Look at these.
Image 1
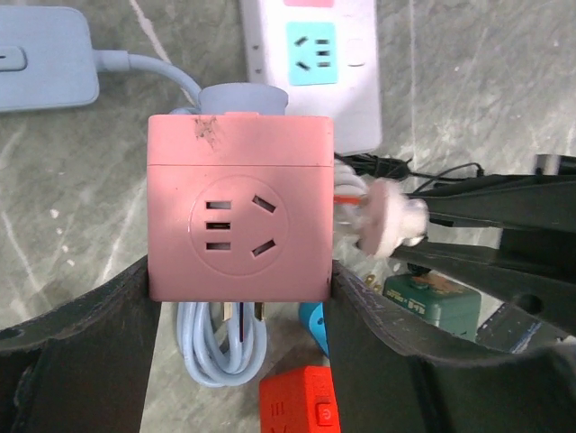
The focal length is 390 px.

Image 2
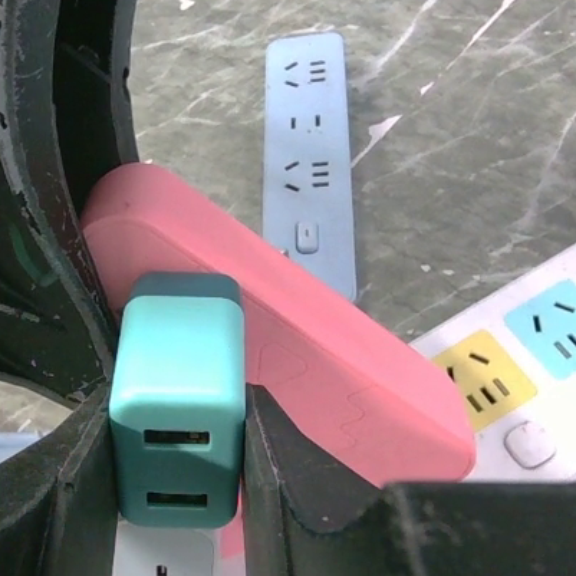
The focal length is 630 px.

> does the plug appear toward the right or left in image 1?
Right
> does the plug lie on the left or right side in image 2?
Left
